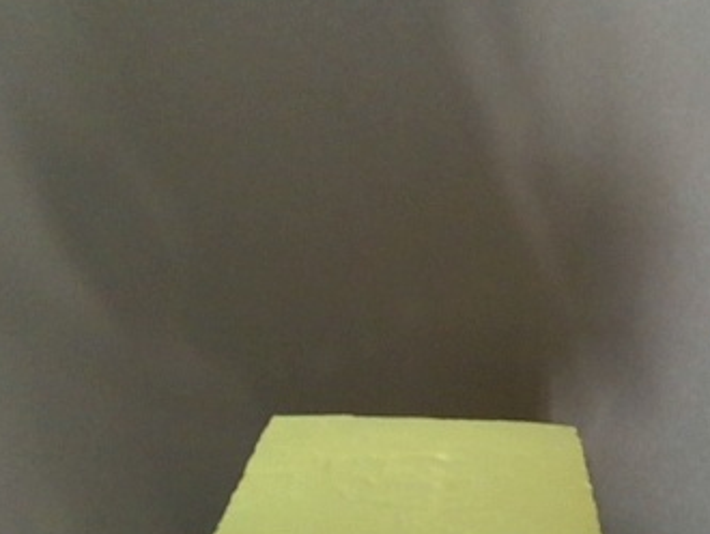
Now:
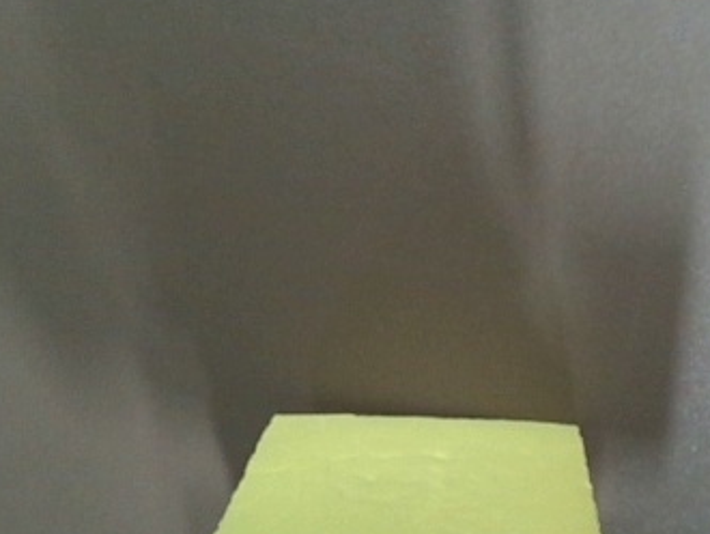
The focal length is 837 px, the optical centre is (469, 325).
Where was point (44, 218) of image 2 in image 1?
[69, 362]
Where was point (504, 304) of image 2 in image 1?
[410, 368]
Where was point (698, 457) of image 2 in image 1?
[598, 465]
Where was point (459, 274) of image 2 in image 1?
[370, 351]
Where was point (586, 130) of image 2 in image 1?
[433, 221]
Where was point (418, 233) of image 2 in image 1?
[331, 325]
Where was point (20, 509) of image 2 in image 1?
out of view
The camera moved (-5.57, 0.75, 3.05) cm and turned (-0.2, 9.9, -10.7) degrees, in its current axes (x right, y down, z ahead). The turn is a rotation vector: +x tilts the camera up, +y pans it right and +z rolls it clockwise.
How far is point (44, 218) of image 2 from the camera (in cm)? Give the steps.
In image 1: (69, 362)
Lens distortion: small
Without the rotation = (69, 362) rotated by (0.2, -9.9, 10.7) degrees = (-126, 265)
Disparity in x = -126 - 44 = -170 px
Pixels from centre = -126 - 469 = -595 px
Depth = (focal length * move right - pixels from centre * move ahead) / disparity = (837 * (-5.57) - (-595) * 3.05) / (-170) = (-4662.09 - (-1814.75)) / (-170) = -2847.34 / (-170) = 16.7 cm
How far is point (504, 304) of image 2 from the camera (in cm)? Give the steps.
In image 1: (410, 368)
Lens distortion: small
Without the rotation = (410, 368) rotated by (0.2, -9.9, 10.7) degrees = (255, 340)
Disparity in x = 255 - 504 = -249 px
Pixels from centre = 255 - 469 = -214 px
Depth = (focal length * move right - pixels from centre * move ahead) / disparity = (837 * (-5.57) - (-214) * 3.05) / (-249) = (-4662.09 - (-652.7)) / (-249) = -4009.39 / (-249) = 16.1 cm
